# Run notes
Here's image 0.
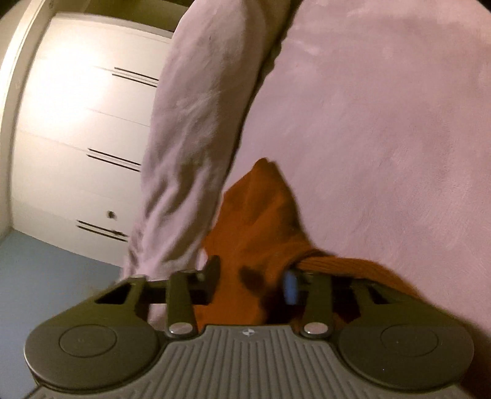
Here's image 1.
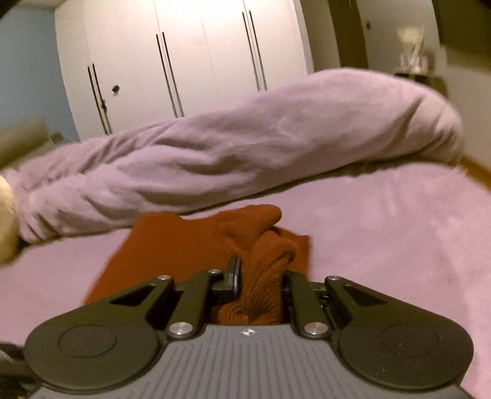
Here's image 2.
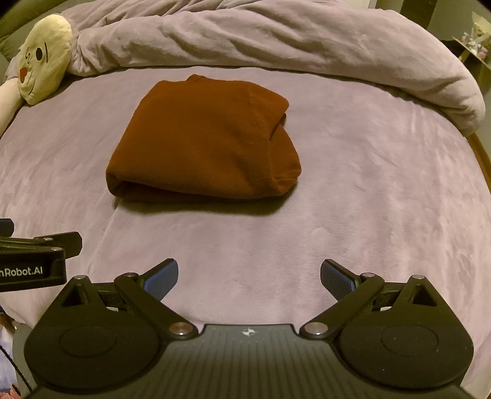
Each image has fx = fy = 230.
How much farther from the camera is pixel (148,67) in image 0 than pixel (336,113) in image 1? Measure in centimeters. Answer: 122.9 centimeters.
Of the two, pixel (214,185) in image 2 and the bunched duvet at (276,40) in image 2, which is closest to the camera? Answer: Pixel (214,185) in image 2.
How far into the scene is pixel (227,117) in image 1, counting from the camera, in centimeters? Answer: 40.1 centimeters.
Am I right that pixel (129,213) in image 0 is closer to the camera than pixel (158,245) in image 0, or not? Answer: Nope.
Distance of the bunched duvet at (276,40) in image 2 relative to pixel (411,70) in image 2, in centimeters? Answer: 32.9 centimeters.
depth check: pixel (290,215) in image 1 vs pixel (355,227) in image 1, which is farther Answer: Pixel (290,215) in image 1.
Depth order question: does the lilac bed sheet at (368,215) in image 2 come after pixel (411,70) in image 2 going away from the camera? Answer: Nope.
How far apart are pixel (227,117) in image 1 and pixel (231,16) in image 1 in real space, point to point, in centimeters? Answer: 185.1 centimeters.
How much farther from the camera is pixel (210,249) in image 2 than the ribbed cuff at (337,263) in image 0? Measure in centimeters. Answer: 15.1 centimeters.
